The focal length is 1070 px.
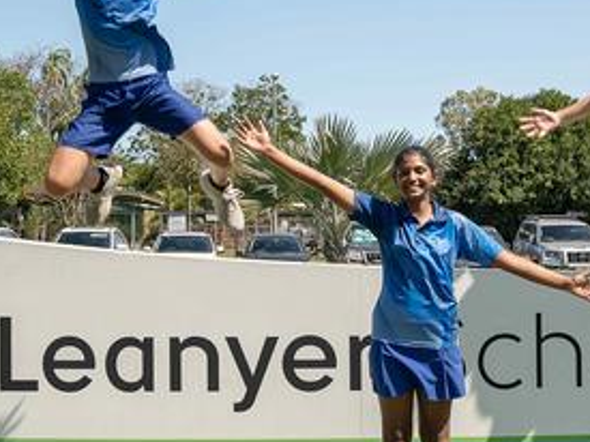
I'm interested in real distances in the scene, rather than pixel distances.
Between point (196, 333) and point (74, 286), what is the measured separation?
0.68m

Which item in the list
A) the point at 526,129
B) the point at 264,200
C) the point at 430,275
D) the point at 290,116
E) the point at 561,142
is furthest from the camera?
the point at 290,116

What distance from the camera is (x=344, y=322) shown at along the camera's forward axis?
18.2ft

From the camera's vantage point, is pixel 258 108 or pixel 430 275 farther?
pixel 258 108

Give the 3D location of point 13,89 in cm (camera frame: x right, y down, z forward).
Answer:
(-1678, -791, 6431)

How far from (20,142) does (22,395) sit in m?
43.4

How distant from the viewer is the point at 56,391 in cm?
560

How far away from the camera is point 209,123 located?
532 centimetres

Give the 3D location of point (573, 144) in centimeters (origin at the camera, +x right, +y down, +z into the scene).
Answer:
(1221, -333, 4606)

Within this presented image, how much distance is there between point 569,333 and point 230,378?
1796 millimetres

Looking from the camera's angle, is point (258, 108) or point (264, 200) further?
point (258, 108)

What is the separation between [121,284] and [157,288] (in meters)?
0.19

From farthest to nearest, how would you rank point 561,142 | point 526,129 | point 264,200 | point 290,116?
point 290,116 > point 561,142 > point 264,200 > point 526,129

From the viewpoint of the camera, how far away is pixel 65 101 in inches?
2480

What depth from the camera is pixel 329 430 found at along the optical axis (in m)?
5.55

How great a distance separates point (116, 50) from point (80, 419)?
1.91m

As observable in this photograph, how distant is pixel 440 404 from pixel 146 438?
1.73 m

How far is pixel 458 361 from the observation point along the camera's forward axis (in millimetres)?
4641

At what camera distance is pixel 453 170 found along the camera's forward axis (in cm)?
4803

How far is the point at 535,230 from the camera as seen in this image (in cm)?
2881

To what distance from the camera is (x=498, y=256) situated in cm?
473

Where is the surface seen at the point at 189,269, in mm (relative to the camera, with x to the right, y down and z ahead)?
(-544, 249, 5569)
